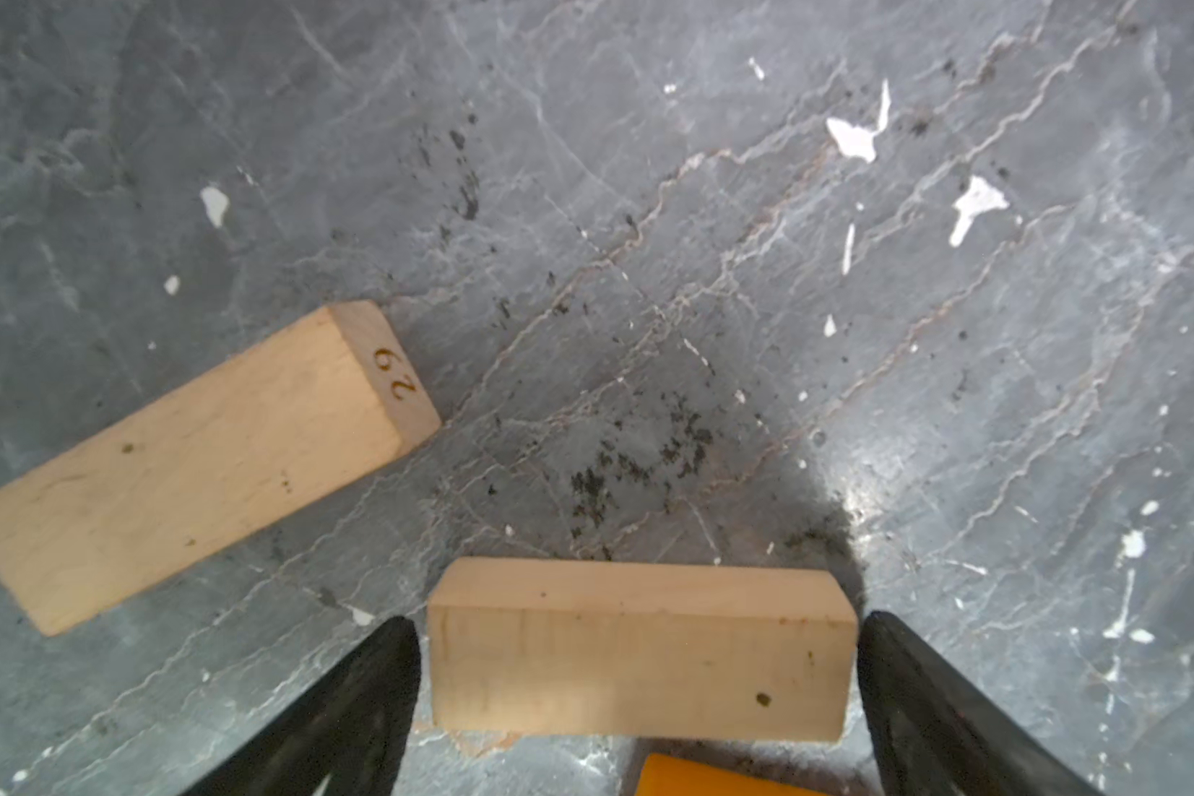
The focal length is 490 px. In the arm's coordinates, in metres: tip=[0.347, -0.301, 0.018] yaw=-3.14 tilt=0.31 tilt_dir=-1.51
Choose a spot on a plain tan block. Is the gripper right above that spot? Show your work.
Plain tan block: at (638, 648)
Going straight down, the gripper lands at: (635, 653)
Gap right in the picture ~ 0.001 m
Gap up in the picture ~ 0.006 m
Picture right, in the arm's axes = (cos(yaw), sin(yaw)) = (cos(-3.14), sin(-3.14)) = (-1.000, -0.002)
Picture up, in the arm's axes = (-sin(yaw), cos(yaw)) = (0.002, -1.000)
Move = gap right * picture right + gap up * picture up = 0.001 * (-1.000, -0.002) + 0.006 * (0.002, -1.000) = (-0.001, -0.006) m
New position = tip + move = (0.347, -0.301) + (-0.001, -0.006) = (0.346, -0.307) m
Length of the move = sqrt((-0.001)**2 + (-0.006)**2) = 0.006 m
Lined up (within 0.02 m)? 0.006 < 0.02, so yes
